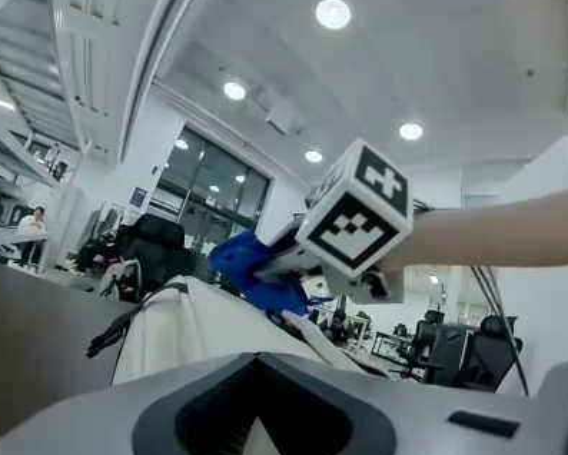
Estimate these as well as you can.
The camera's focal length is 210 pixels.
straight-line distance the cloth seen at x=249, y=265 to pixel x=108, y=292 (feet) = 3.1
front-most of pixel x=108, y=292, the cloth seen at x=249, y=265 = cloth seen at x=249, y=265
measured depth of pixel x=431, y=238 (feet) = 0.6
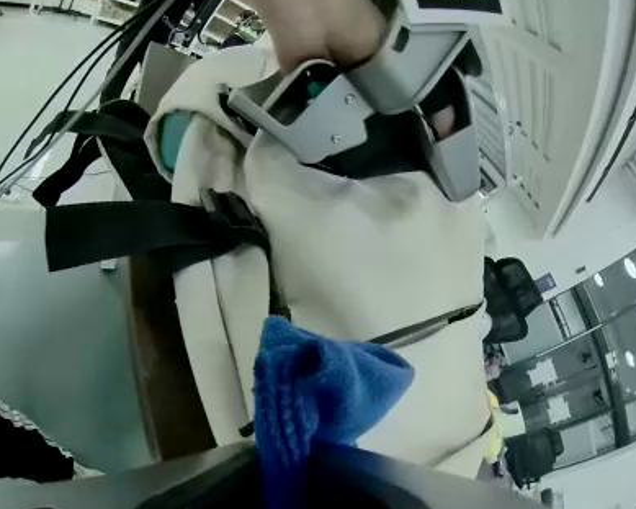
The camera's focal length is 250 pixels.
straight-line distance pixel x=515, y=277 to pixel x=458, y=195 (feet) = 4.6
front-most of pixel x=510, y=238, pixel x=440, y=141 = pixel x=440, y=141
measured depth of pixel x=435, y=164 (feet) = 0.6
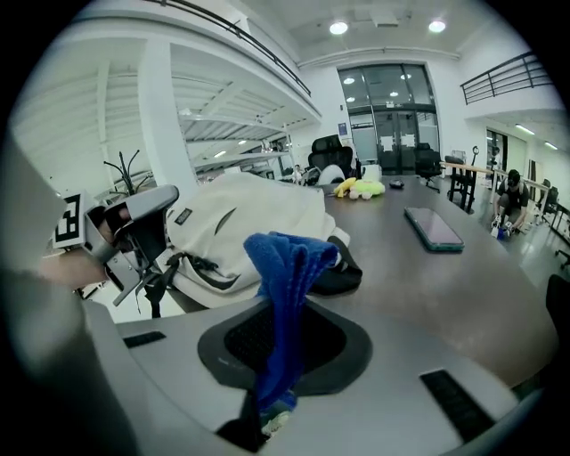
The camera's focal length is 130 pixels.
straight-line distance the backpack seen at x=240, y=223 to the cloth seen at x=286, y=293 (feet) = 0.5
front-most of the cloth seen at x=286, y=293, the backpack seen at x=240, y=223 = cloth
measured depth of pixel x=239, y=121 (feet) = 4.1
